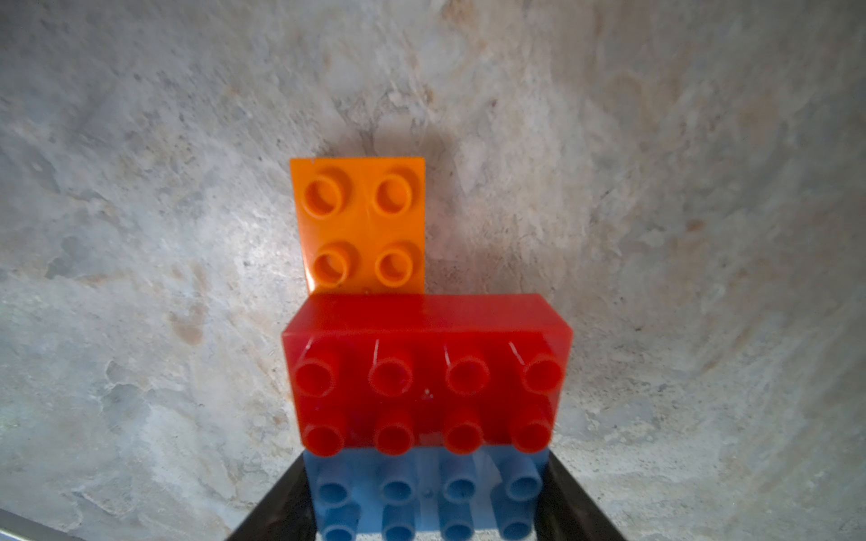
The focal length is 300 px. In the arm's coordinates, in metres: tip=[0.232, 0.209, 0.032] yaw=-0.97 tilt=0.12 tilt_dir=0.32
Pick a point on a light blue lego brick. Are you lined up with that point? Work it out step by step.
Light blue lego brick: pixel (353, 497)
Spot straight below the gripper: (423, 457)
Gap right in the image ≈ -0.019 m
Gap up in the image ≈ 0.006 m, after correcting for the viewing angle (in raw pixels, the point is below the landing spot)
Image right, in the arm's axes = (cos(yaw), sin(yaw)) = (cos(-0.97), sin(-0.97)) = (0.565, -0.825)
Image up, in the arm's axes = (-sin(yaw), cos(yaw)) = (0.825, 0.565)
Move = gap right * image right + gap up * image up = -0.019 * (0.565, -0.825) + 0.006 * (0.825, 0.565) = (-0.006, 0.019) m
Target = tip + move = (0.232, 0.209) + (-0.006, 0.019) = (0.226, 0.228) m
Distance to move = sqrt((-0.006)^2 + 0.019^2) = 0.01992 m
Lined up (within 0.02 m)? 0.01992 < 0.02, so yes
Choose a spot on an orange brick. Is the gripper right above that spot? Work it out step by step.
Orange brick: pixel (359, 198)
Spot straight below the gripper: (423, 457)
Gap right in the image ≈ -0.015 m
Gap up in the image ≈ 0.073 m
Image right, in the arm's axes = (cos(yaw), sin(yaw)) = (cos(-0.97), sin(-0.97)) = (0.565, -0.825)
Image up, in the arm's axes = (-sin(yaw), cos(yaw)) = (0.825, 0.565)
Move = gap right * image right + gap up * image up = -0.015 * (0.565, -0.825) + 0.073 * (0.825, 0.565) = (0.052, 0.054) m
Target = tip + move = (0.232, 0.209) + (0.052, 0.054) = (0.284, 0.263) m
Distance to move = sqrt(0.052^2 + 0.054^2) = 0.075 m
Lined up (within 0.02 m)? 0.075 >= 0.02, so no
